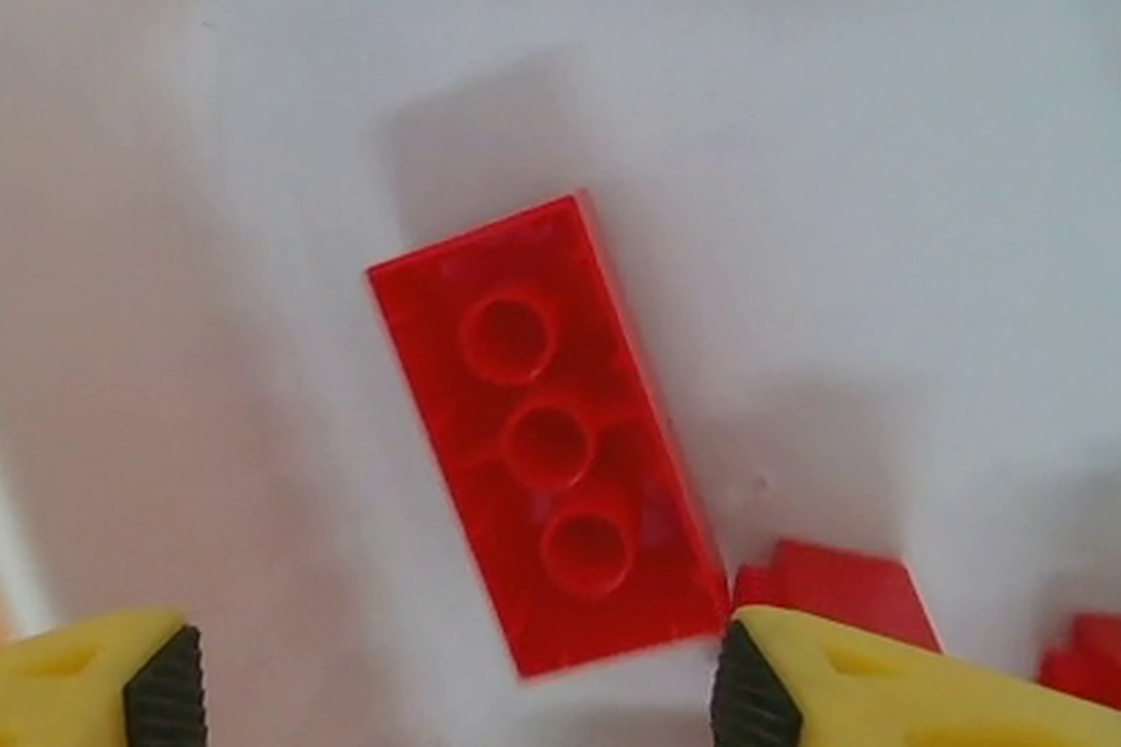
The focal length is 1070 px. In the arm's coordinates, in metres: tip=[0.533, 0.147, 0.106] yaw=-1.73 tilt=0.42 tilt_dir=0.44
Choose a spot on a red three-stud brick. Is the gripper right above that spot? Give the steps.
Red three-stud brick: at (548, 428)
Where the gripper would land: (558, 458)
Offset right in the image ≈ -0.003 m
Offset up in the image ≈ 0.004 m
Image right, in the arm's axes = (cos(yaw), sin(yaw)) = (cos(-1.73), sin(-1.73)) = (-0.159, -0.987)
Image up, in the arm's axes = (-sin(yaw), cos(yaw)) = (0.987, -0.159)
Move = offset right * image right + offset up * image up = -0.003 * (-0.159, -0.987) + 0.004 * (0.987, -0.159) = (0.004, 0.002) m
Goal = tip + move = (0.533, 0.147) + (0.004, 0.002) = (0.537, 0.149) m
Distance to move = sqrt(0.004^2 + 0.002^2) = 0.004 m
Lined up (within 0.02 m)? 0.004 < 0.02, so yes
